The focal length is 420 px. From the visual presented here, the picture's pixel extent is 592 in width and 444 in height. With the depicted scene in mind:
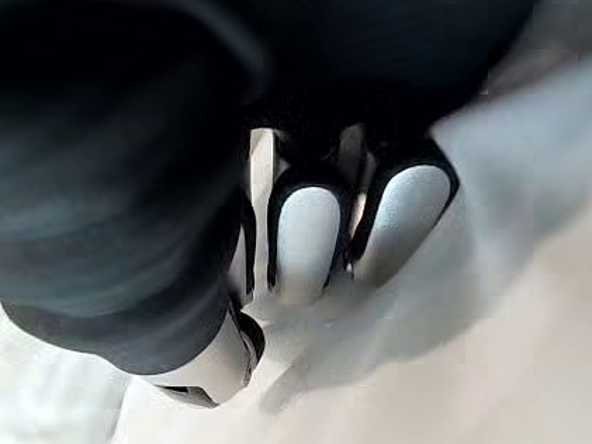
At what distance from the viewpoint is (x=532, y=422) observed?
0.063 m

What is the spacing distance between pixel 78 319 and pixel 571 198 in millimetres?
80

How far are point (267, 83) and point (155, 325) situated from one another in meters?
0.042

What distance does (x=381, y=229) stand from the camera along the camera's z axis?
0.291 ft

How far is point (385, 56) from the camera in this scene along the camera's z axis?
7.4 centimetres

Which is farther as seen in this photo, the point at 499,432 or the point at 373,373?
the point at 373,373

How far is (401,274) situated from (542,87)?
4.1cm

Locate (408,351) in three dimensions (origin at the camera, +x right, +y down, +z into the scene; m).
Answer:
(0.022, 0.025, 0.083)

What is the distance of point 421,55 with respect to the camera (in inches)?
2.99

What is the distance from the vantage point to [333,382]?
0.089m

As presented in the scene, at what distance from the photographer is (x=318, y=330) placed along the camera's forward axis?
10.5 cm

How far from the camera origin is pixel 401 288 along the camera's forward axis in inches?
3.56

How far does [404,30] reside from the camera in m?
0.071

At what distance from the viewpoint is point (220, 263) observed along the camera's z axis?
0.230 feet

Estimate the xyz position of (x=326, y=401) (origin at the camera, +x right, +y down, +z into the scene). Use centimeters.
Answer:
(0.7, 3.8, 8.8)

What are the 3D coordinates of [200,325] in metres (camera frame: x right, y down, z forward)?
(-0.016, 0.018, 0.070)

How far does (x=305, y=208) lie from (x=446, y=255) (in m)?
0.030
